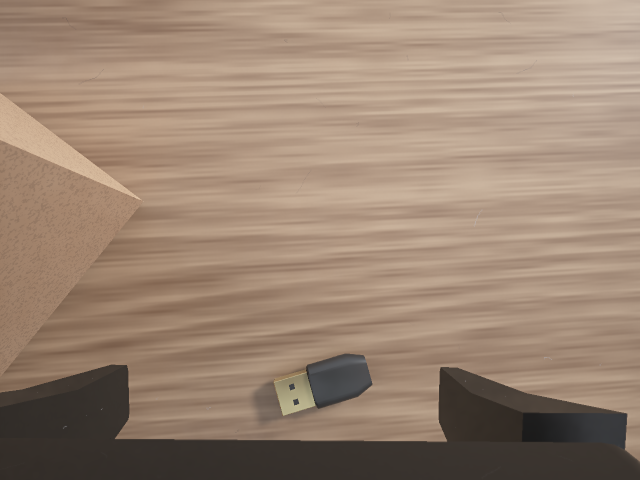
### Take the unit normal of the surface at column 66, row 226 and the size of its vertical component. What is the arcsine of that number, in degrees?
0

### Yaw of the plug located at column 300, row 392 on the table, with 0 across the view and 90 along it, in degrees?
16

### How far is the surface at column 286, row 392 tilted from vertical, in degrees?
90

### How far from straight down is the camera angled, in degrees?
5

